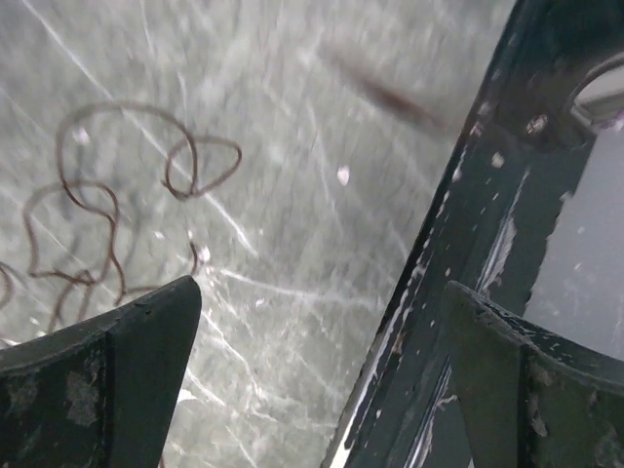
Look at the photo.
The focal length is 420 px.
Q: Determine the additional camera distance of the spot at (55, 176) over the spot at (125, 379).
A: Roughly 13.9 cm.
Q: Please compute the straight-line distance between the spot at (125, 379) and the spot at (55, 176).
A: Roughly 18.2 cm.
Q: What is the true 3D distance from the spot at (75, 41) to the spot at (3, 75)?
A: Roughly 4.0 cm.
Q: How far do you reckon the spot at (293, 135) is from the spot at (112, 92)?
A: Roughly 10.8 cm.
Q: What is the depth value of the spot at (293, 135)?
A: Roughly 28.0 cm.
